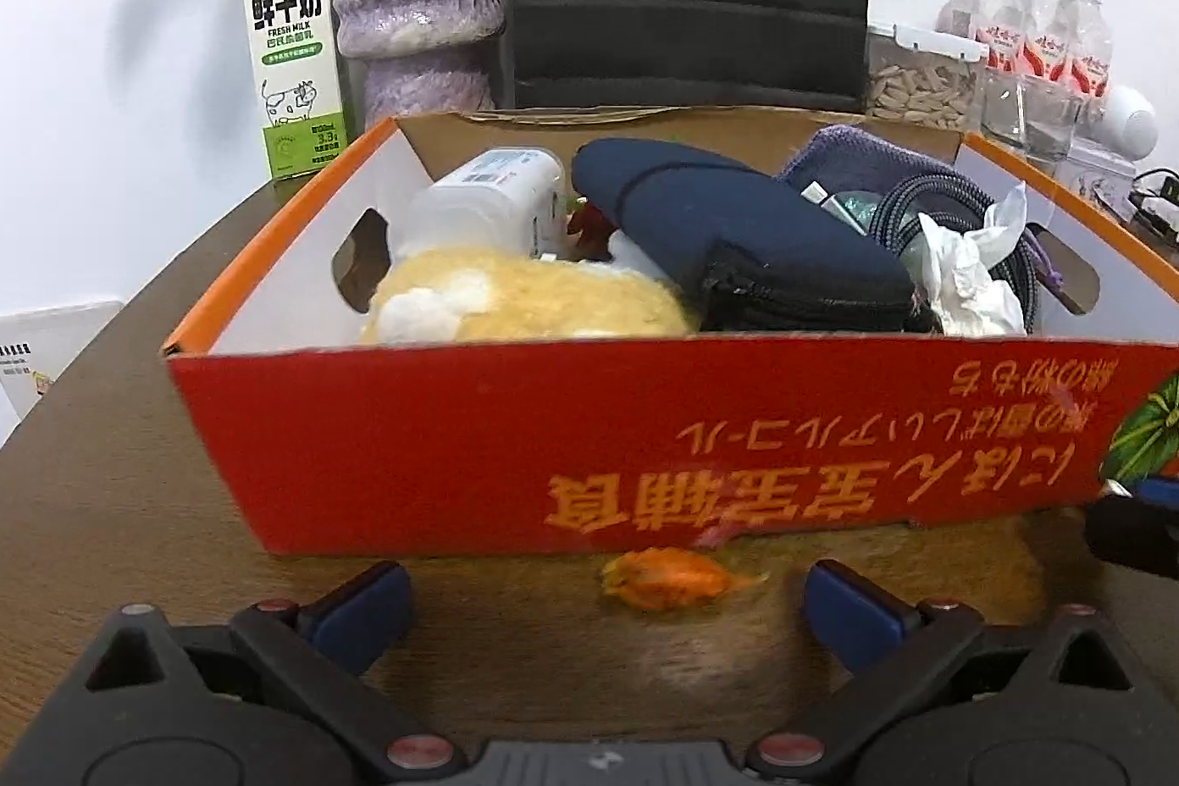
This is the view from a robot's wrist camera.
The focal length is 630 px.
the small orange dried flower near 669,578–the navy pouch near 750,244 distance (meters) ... 0.083
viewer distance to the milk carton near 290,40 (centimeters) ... 39.5
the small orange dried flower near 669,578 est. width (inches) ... 0.6
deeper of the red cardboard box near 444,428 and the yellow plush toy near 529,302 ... yellow plush toy
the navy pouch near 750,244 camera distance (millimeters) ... 145
